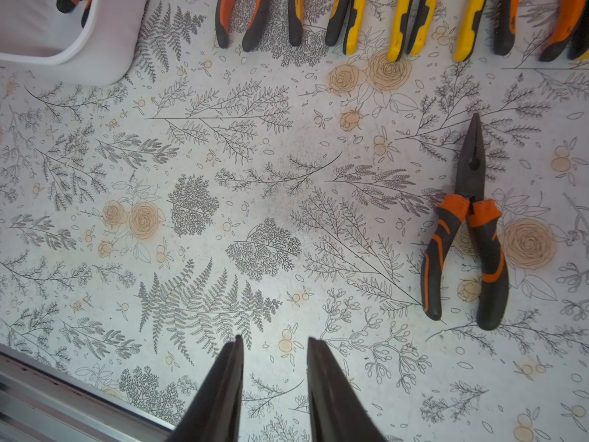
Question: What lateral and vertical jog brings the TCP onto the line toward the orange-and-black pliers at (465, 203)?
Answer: right 0.156 m, up 0.007 m

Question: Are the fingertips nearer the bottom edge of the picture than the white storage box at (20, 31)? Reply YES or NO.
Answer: YES

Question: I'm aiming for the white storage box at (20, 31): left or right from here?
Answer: left

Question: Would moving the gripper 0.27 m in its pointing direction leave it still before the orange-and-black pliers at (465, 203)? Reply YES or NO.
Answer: NO

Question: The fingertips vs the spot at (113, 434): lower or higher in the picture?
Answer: higher

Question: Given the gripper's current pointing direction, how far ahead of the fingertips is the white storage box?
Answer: approximately 0.280 m

